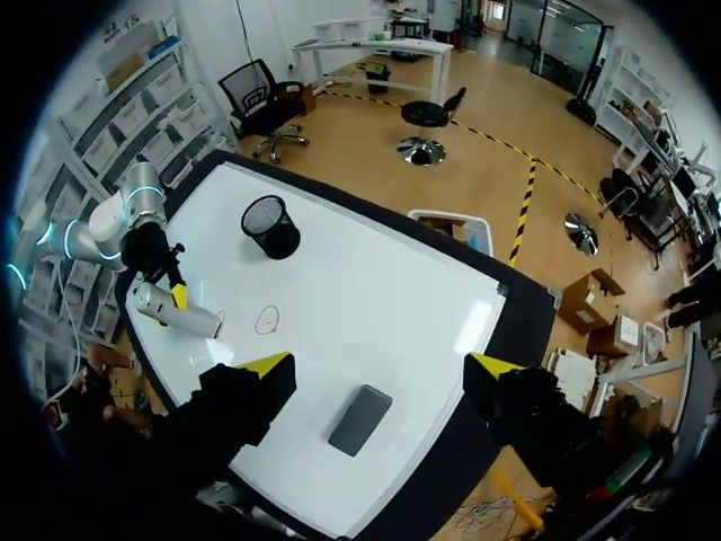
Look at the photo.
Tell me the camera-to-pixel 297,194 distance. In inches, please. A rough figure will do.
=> 20 inches
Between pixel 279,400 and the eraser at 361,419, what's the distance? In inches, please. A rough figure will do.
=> 10 inches
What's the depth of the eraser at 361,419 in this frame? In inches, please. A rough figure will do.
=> 11 inches
